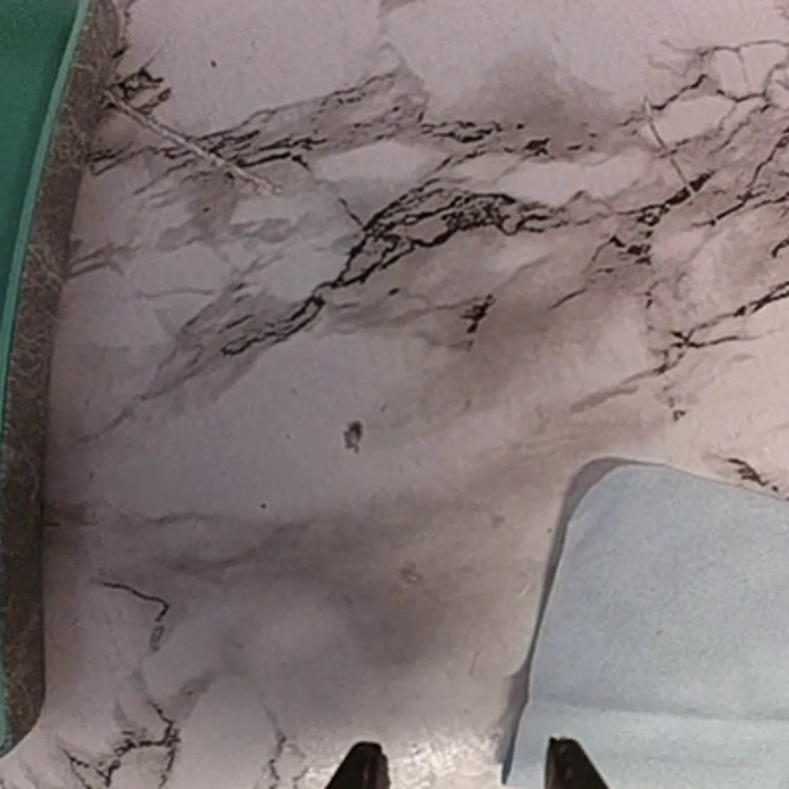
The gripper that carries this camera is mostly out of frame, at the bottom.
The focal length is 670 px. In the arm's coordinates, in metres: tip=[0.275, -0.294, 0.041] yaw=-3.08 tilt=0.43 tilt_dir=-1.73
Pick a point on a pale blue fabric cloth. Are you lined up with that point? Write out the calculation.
Pale blue fabric cloth: at (746, 647)
Spot straight below the gripper: (451, 688)
Error right in the picture: about 0.063 m
Error up in the picture: about 0.003 m
Picture right, in the arm's axes = (cos(yaw), sin(yaw)) = (cos(-3.08), sin(-3.08)) = (-0.998, -0.062)
Picture up, in the arm's axes = (-sin(yaw), cos(yaw)) = (0.062, -0.998)
Move = error right * picture right + error up * picture up = 0.063 * (-0.998, -0.062) + 0.003 * (0.062, -0.998) = (-0.063, -0.007) m
Target = tip + move = (0.275, -0.294) + (-0.063, -0.007) = (0.212, -0.301) m
Length of the move = sqrt((-0.063)^2 + (-0.007)^2) = 0.063 m
Lined up (within 0.02 m)? 0.063 >= 0.02, so no
